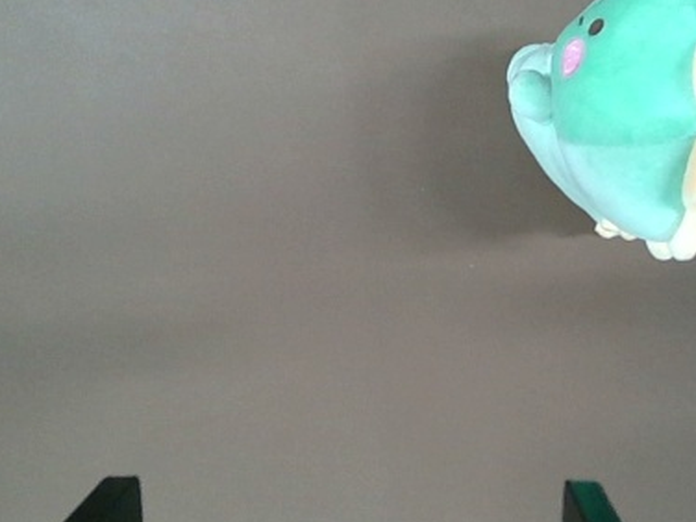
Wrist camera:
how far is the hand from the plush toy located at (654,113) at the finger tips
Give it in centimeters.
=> 20.4 centimeters
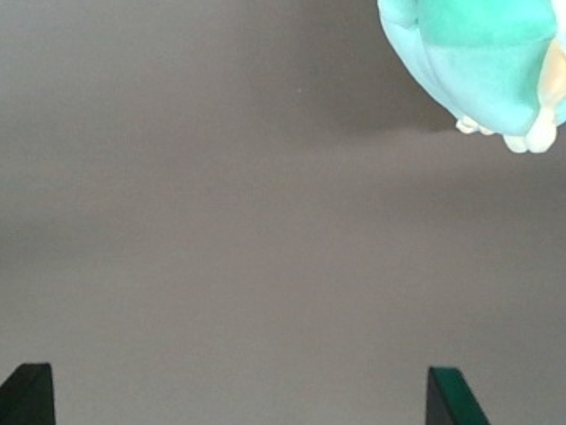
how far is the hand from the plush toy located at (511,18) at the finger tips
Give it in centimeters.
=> 20.0 centimeters
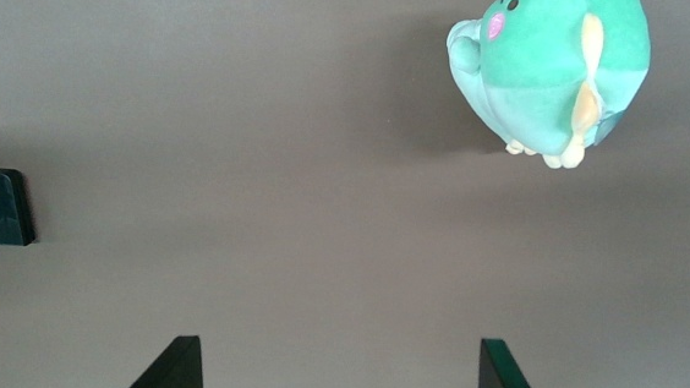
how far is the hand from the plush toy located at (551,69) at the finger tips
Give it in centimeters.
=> 20.4 centimeters
